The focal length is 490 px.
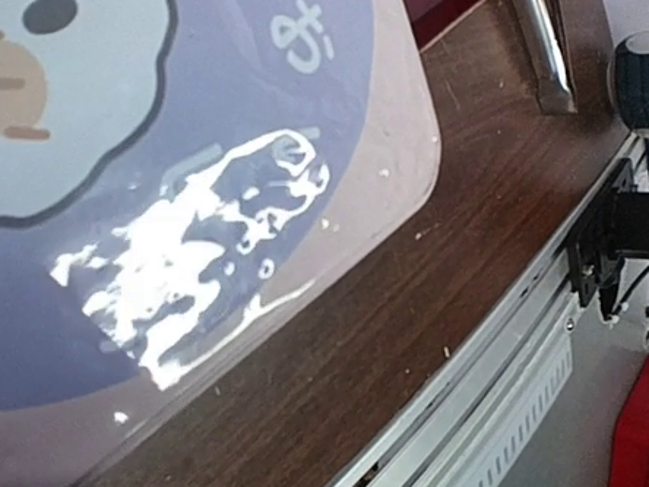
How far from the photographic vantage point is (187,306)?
3.57 inches

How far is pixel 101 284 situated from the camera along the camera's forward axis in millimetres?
79

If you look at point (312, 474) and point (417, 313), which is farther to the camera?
point (417, 313)

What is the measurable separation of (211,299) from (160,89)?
41 millimetres

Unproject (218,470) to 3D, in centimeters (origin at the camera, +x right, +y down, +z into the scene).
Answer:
(-4.0, 8.3, 16.6)

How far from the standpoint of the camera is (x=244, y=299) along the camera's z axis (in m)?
0.10

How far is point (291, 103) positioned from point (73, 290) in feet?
0.20

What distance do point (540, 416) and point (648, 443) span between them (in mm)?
288

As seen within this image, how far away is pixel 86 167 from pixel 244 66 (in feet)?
0.13

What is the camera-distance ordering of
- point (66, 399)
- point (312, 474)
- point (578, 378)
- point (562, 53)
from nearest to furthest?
point (66, 399)
point (312, 474)
point (562, 53)
point (578, 378)

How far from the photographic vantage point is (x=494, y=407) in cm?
29.2

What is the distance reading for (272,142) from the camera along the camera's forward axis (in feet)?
0.34

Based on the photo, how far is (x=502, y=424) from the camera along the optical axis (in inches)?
11.71

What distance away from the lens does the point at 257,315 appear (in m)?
0.10

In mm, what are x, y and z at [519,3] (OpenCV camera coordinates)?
(125, -158, 279)

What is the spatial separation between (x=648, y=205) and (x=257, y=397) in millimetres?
377

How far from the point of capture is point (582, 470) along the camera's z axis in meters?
0.44

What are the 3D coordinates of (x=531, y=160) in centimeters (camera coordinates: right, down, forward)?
(14.0, -5.8, 31.1)

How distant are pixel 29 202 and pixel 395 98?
93 mm

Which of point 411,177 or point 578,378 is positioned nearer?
point 411,177

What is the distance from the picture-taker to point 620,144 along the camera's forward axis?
0.46 meters

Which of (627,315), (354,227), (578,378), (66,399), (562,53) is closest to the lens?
(66,399)

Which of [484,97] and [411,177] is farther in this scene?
[484,97]
